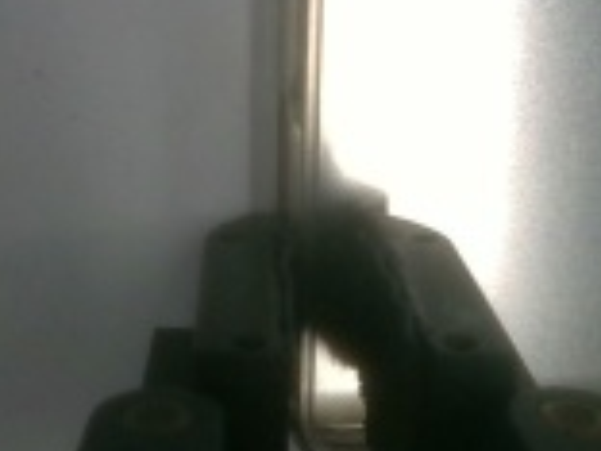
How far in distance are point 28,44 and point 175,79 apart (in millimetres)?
18

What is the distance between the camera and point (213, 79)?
0.329 ft

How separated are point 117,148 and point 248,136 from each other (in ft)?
0.05

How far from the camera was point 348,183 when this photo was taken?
9.4 cm

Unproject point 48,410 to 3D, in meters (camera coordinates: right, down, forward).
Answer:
(-0.035, 0.025, 0.113)

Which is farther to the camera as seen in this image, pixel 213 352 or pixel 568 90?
pixel 568 90

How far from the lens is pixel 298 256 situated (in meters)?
0.09

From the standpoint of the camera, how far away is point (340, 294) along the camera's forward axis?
0.313ft

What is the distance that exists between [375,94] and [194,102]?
22 mm

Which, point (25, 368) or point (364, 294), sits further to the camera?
point (25, 368)

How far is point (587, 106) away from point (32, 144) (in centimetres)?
6.8

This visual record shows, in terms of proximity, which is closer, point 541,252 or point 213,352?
point 213,352

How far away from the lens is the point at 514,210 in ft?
0.32

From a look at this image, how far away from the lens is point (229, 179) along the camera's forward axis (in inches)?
4.12

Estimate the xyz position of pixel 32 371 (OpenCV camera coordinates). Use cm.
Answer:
(-3.6, 2.0, 11.0)

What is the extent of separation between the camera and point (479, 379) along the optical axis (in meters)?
0.07

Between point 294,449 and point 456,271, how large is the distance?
35mm

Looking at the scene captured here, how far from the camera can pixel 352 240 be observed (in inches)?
3.61

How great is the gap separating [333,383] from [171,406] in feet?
0.12

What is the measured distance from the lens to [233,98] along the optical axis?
10.1cm

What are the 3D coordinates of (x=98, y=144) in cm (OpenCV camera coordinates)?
(-2.5, -1.0, 10.2)
